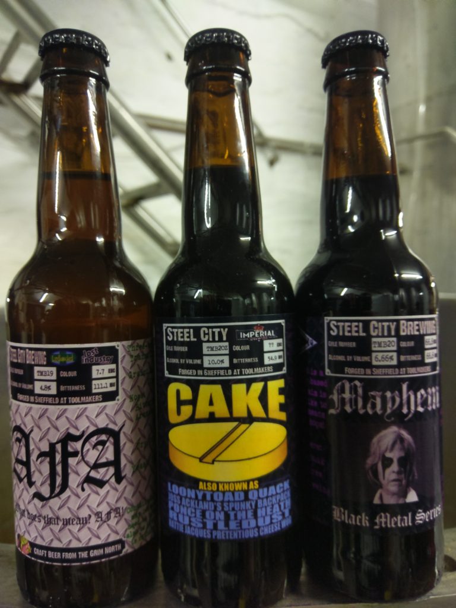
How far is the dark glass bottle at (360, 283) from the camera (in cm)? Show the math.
Edges: (356, 32), (378, 602)
True size ≈ 25.3 cm
Size in the image = √((378 - 356)² + (602 - 32)²) = 570 px
Focal length ≈ 460 px
Depth = focal length · true size / size in the image = 460 · 25.3 / 570 = 20.4 cm
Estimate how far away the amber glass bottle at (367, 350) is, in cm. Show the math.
Edges: (356, 32), (378, 602)
True size ≈ 25.3 cm
Size in the image = √((378 - 356)² + (602 - 32)²) = 570 px
Depth = focal length · true size / size in the image = 460 · 25.3 / 570 = 20.4 cm
